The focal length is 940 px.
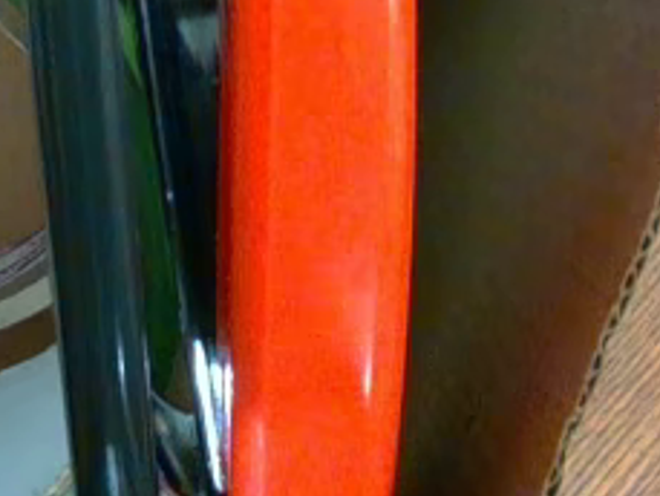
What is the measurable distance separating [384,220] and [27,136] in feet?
0.367

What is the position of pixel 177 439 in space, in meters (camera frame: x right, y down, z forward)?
(-0.013, 0.016, 0.076)

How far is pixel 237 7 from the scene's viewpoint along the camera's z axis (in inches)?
2.54

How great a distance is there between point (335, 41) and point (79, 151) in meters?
0.020

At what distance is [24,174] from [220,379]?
10.5cm

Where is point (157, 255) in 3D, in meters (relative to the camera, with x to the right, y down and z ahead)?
(-0.013, 0.001, 0.072)

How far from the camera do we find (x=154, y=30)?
67mm

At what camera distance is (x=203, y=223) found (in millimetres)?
72

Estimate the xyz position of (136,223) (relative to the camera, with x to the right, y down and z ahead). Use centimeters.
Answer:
(-1.5, -0.2, 6.9)

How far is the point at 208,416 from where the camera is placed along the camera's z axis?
0.076 m

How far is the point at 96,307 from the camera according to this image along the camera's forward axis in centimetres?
6.9

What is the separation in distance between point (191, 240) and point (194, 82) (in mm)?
12

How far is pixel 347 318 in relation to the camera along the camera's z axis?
7.1cm

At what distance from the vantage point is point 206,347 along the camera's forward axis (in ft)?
0.244

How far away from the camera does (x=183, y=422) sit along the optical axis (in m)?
0.076

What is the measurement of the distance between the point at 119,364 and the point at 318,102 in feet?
0.081

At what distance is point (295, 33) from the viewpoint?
65 mm

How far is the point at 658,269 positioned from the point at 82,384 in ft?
0.493
